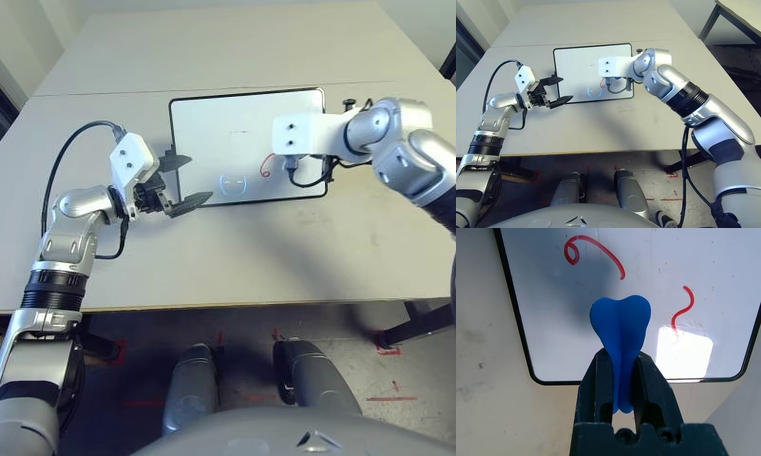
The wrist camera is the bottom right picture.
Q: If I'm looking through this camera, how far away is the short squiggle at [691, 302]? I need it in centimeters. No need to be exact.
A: Maybe 17 centimeters.
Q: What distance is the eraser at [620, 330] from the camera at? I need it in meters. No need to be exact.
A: I'd estimate 0.11 meters.
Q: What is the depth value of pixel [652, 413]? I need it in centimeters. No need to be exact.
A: Somewhere near 8 centimeters.
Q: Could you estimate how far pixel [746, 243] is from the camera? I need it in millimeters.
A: It's 148 millimeters away.
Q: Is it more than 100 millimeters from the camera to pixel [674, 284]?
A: Yep.
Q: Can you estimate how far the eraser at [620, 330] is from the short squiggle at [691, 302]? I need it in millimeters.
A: approx 95 millimeters
